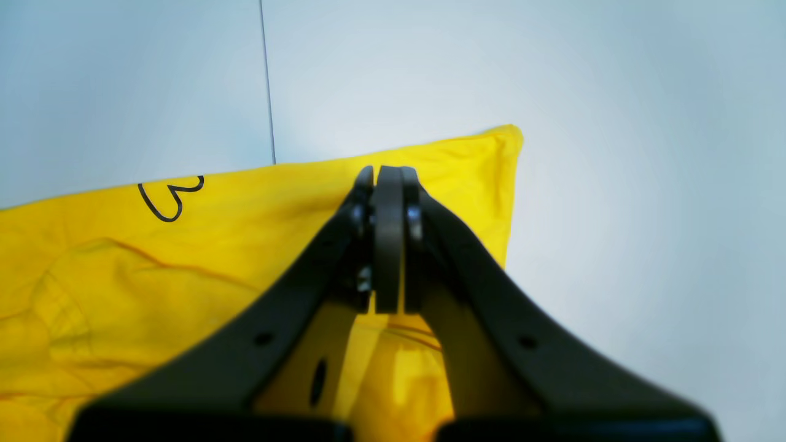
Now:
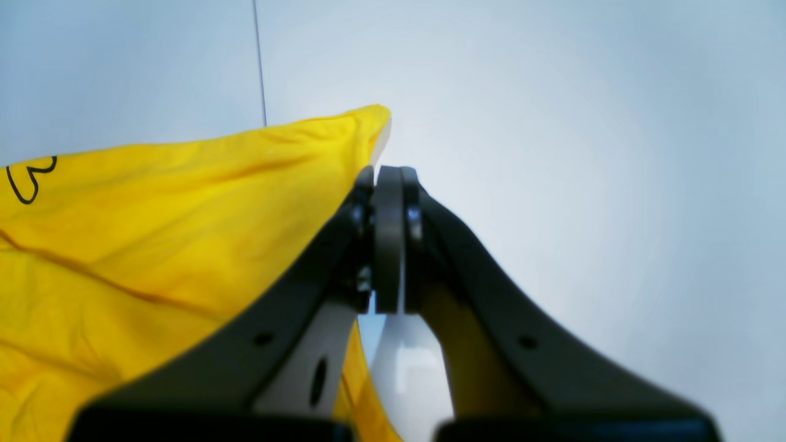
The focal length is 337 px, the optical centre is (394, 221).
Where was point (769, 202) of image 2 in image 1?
[765, 239]
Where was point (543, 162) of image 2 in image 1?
[544, 201]
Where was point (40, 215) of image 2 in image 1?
[57, 253]
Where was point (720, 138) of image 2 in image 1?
[716, 176]
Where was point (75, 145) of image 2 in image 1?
[92, 184]
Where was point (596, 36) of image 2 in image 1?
[593, 77]
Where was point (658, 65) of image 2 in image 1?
[654, 105]
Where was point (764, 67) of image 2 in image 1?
[757, 106]
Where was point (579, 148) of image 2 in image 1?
[579, 187]
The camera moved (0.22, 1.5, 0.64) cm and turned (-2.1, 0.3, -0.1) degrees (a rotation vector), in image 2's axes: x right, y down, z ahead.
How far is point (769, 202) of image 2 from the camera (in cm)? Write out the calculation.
Match in image 1: (765, 239)
Lens distortion: too large to triangulate
Depth by eye ≈ 19.0 cm
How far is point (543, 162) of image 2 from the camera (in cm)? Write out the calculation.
Match in image 1: (544, 201)
Lens distortion: small
With the camera's turn undone = (544, 201) rotated by (2.1, -0.3, 0.1) degrees = (542, 189)
Parallax in y = 189 − 162 = 27 px
Pixels from centre = 189 − 221 = -32 px
Depth = (focal length × move down − pixels from centre × move ahead) / parallax = (337 × 1.5 − (-32) × 0.64) / 27 = (505.5 − (-20.48)) / 27 = 525.98 / 27 = 19.5 cm
